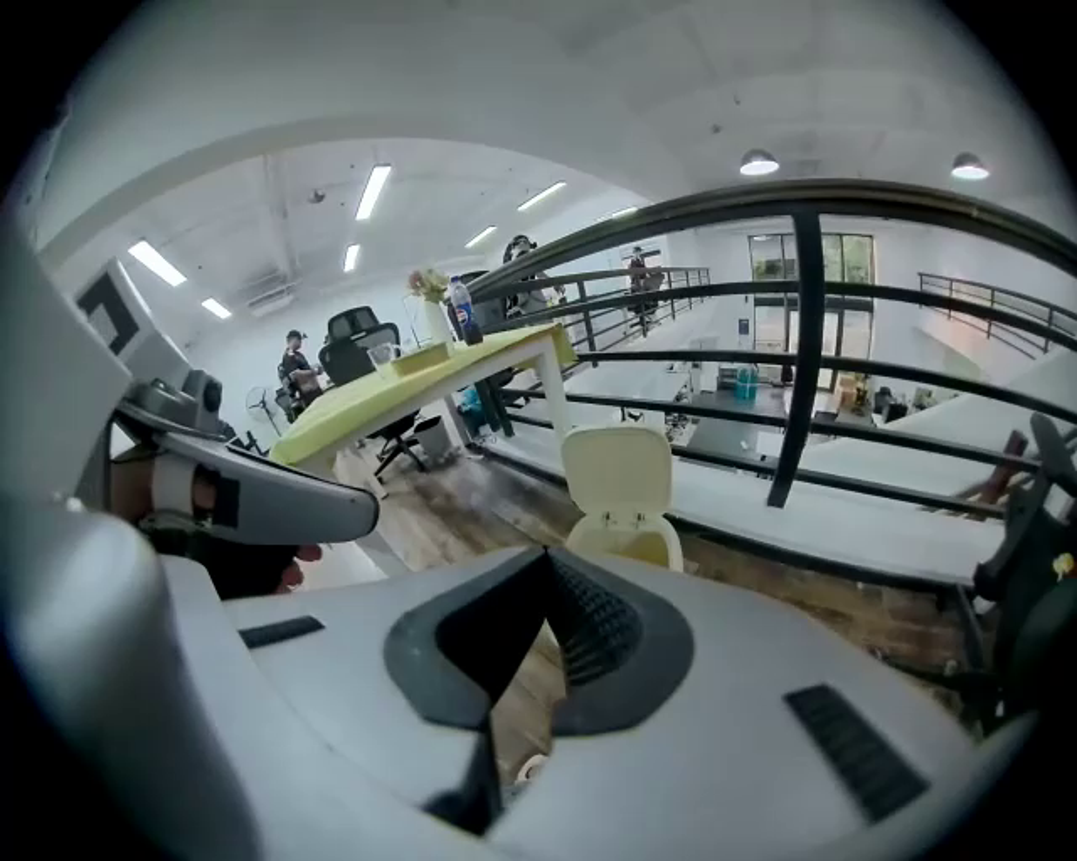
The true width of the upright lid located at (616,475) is 178 millimetres.
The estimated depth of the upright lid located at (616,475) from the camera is 432 millimetres.
